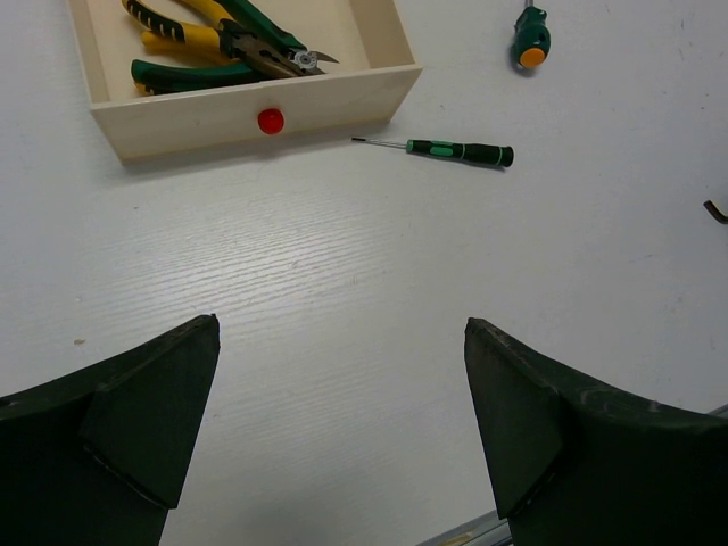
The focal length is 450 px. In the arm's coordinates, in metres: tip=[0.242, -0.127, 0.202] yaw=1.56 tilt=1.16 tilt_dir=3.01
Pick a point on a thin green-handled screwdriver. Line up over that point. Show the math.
Thin green-handled screwdriver: at (479, 154)
Where the gripper would land: (277, 364)
Error right in the image ≈ 0.165 m
Error up in the image ≈ 0.186 m
Image right, in the arm's axes = (cos(yaw), sin(yaw)) = (cos(1.56), sin(1.56)) = (0.011, 1.000)
Image up, in the arm's axes = (-sin(yaw), cos(yaw)) = (-1.000, 0.011)
Move = error right × image right + error up × image up = 0.165 × (0.011, 1.000) + 0.186 × (-1.000, 0.011) = (-0.184, 0.167) m
New position = tip + move = (0.242, -0.127) + (-0.184, 0.167) = (0.058, 0.040) m
Length of the move = √((-0.184)² + 0.167²) = 0.248 m
Lined up before the move (within 0.02 m)? 0.248 ≥ 0.02, so no
